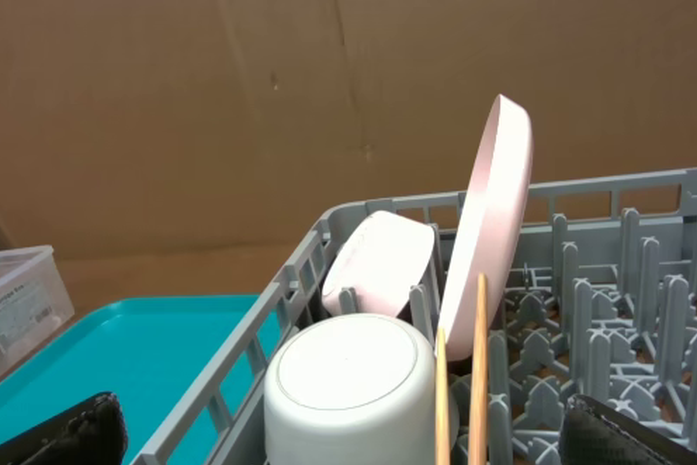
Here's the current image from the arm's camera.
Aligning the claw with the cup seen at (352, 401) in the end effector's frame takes 0.2 inches right and 3.6 inches down.
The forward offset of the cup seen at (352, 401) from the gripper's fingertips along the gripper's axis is 4.1 inches.
